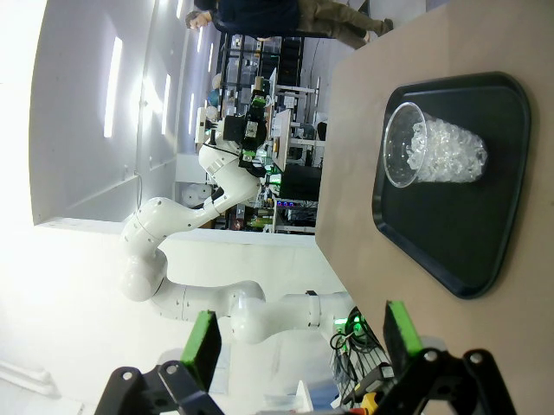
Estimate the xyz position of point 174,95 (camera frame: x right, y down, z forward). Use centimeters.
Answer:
(-176.0, -208.8, 483.0)

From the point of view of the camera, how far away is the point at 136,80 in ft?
11.283

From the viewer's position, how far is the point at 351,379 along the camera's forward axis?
2.669 ft

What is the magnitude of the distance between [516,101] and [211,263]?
6.079 feet

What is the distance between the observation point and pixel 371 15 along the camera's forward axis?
8.179 ft

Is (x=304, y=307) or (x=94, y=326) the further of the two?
(x=94, y=326)

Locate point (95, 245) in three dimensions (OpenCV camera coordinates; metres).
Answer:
(-1.216, 0.187, 1.825)

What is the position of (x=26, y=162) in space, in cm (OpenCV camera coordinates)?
(-178.0, -39.1, 166.0)

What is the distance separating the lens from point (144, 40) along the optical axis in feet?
11.256

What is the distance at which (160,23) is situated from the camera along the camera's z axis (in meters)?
3.770

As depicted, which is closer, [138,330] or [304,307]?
[304,307]

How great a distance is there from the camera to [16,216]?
5.620ft

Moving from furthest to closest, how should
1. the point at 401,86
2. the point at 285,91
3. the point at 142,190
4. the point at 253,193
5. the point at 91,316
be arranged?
the point at 285,91
the point at 142,190
the point at 91,316
the point at 253,193
the point at 401,86

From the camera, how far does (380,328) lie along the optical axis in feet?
1.749

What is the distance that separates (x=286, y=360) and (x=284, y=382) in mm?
232

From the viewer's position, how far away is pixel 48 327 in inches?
73.48

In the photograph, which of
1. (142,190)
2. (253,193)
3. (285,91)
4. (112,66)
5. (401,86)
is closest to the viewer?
(401,86)

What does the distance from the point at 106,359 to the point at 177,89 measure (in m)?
4.456

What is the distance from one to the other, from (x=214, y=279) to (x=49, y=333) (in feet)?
4.952

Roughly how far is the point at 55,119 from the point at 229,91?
4.027 m

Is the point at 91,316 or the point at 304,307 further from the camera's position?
the point at 91,316

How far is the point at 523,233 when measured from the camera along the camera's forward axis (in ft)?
0.796

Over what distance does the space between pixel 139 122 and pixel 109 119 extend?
2.546 ft
